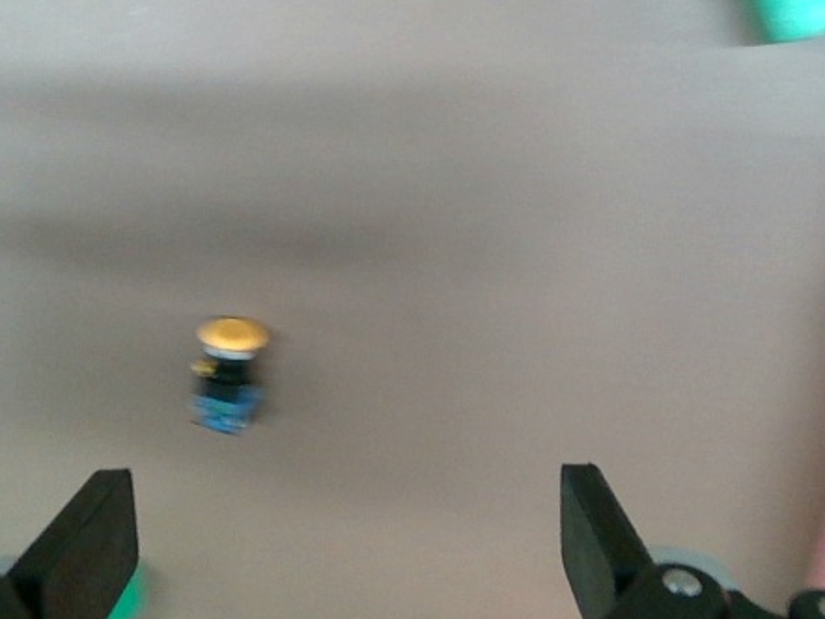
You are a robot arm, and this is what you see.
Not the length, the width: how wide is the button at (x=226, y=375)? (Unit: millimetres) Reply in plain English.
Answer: Side to side, the width of the button at (x=226, y=375) is about 51 mm.
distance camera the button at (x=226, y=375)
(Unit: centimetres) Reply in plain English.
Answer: The z-distance from the camera to the button at (x=226, y=375) is 51.6 cm.
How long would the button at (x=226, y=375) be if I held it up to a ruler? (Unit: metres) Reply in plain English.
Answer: Based on the photo, the length of the button at (x=226, y=375) is estimated at 0.086 m.
